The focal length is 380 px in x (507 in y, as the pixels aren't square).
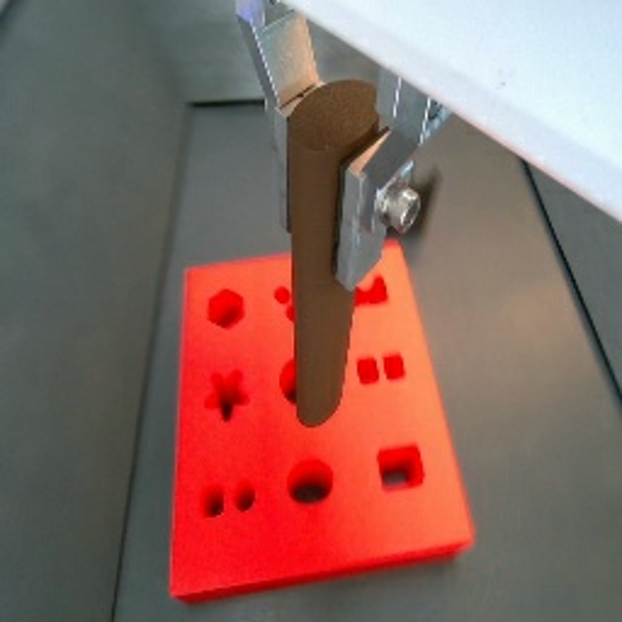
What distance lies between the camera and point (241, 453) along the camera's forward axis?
1.036ft

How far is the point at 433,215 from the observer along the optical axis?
1.645 ft

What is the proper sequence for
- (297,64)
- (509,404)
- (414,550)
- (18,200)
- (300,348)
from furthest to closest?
1. (509,404)
2. (18,200)
3. (414,550)
4. (300,348)
5. (297,64)

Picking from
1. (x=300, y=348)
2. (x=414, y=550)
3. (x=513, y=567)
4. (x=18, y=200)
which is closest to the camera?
(x=300, y=348)

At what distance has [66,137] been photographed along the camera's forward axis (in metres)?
0.406

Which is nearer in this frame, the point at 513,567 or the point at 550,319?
the point at 513,567

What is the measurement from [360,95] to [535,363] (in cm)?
37.4

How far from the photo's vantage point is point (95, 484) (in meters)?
0.326

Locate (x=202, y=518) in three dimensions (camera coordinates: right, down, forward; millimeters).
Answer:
(-78, 119, 293)

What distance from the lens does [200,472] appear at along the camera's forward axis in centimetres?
30.9

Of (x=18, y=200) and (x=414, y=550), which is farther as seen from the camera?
(x=18, y=200)

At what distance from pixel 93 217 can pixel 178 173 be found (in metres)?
0.156

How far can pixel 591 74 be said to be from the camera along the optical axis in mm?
65

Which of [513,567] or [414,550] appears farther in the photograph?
[513,567]

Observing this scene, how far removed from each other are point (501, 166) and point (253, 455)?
1.538ft

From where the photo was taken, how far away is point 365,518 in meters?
0.293

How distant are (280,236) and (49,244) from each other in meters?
0.249

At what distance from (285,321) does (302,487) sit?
11.6 cm

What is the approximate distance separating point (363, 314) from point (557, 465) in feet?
0.703

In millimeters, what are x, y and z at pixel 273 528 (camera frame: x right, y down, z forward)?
(-23, 124, 291)

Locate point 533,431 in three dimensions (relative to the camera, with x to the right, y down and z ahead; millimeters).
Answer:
(228, 88, 375)

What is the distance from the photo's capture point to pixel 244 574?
0.277 metres

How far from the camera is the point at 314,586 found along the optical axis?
12.48 inches
